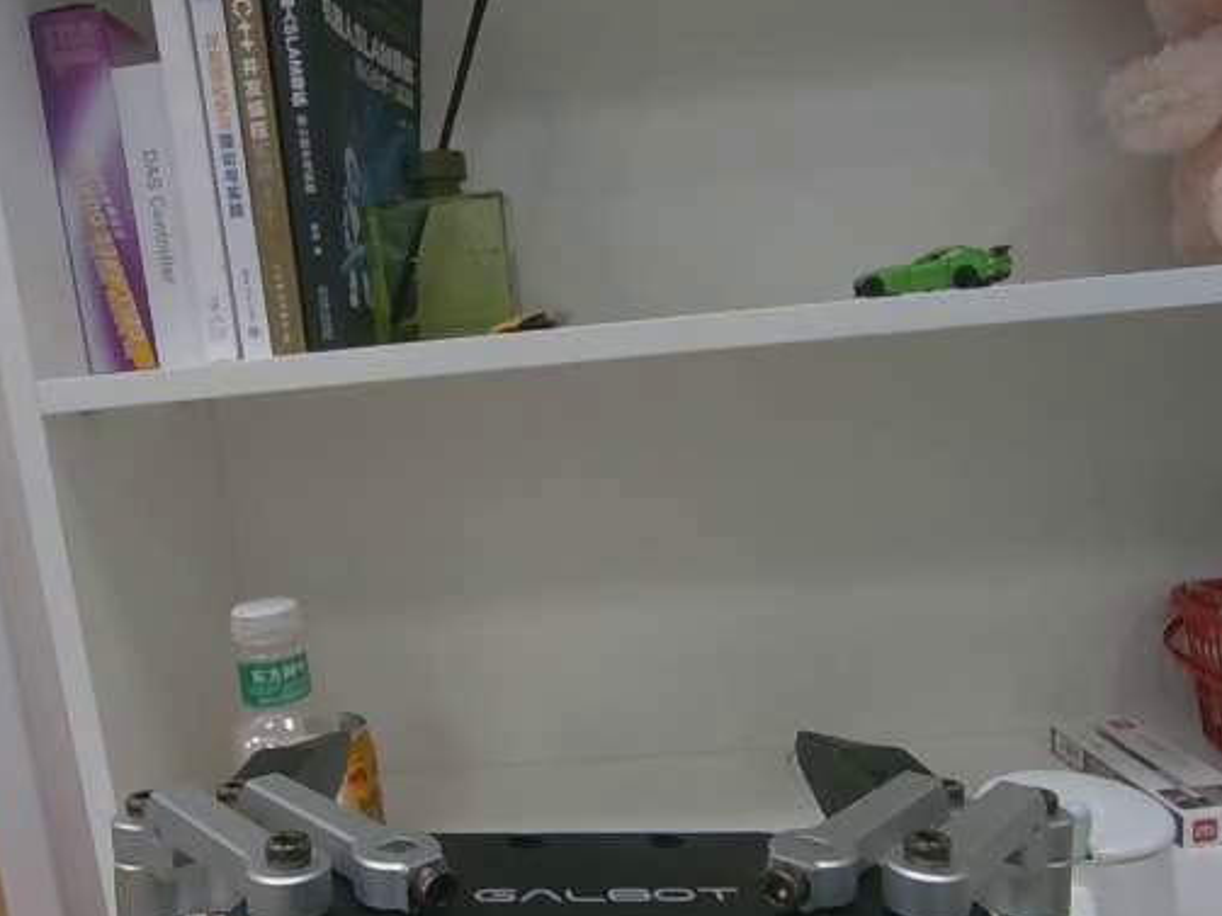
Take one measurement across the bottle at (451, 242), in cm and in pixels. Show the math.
Physical span: about 8.9 cm
Opposite edges: (370, 250), (510, 237)
Apparent span = sqrt((510 - 370)^2 + (250 - 237)^2) = 141 px
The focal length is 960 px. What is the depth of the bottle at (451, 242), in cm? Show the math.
Distance from the camera = focal length * physical span / apparent span = 960 * 8.9 / 141 = 60.6 cm
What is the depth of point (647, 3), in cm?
67.7
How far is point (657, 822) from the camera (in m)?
0.681
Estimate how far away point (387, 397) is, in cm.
74.2
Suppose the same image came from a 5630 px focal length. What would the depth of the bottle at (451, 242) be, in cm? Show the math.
Distance from the camera = focal length * physical span / apparent span = 5630 * 8.9 / 141 = 355.4 cm
